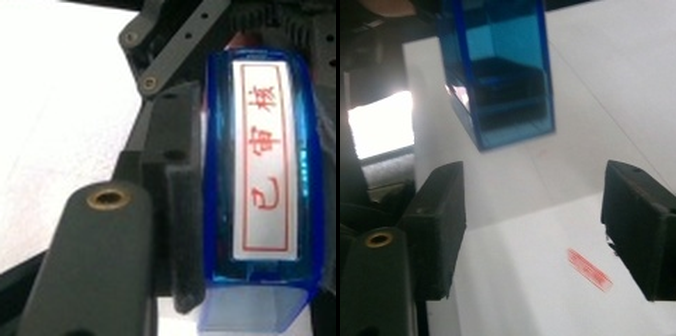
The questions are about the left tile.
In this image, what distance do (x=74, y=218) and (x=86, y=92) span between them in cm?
35.1

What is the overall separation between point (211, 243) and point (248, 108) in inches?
1.15

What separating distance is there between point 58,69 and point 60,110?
58 mm

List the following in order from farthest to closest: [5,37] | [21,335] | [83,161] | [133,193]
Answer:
[5,37]
[83,161]
[133,193]
[21,335]

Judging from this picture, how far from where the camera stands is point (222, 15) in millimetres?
184

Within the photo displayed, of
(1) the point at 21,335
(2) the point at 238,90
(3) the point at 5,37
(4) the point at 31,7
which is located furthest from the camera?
(4) the point at 31,7

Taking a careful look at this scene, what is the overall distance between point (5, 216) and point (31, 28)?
231 millimetres

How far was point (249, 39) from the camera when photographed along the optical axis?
0.633ft

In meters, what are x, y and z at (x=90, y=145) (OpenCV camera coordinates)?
(-0.056, -0.017, 0.372)

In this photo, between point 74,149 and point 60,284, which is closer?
point 60,284

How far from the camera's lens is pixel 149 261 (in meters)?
0.067

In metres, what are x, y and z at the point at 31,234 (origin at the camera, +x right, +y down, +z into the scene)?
(-0.082, 0.040, 0.310)

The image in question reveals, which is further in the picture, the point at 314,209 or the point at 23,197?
the point at 23,197

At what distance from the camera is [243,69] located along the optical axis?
0.109 metres

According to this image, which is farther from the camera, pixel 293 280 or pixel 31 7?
pixel 31 7

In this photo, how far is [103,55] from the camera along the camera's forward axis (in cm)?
45.7

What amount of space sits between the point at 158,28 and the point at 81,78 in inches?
9.23

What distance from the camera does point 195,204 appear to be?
0.288 feet

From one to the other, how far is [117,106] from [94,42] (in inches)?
3.88

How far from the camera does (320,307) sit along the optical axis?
285 mm

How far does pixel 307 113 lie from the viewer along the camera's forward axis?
4.03 inches

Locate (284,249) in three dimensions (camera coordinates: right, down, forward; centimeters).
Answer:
(2.3, 1.6, 9.5)

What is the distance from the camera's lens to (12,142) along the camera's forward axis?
1.206 feet
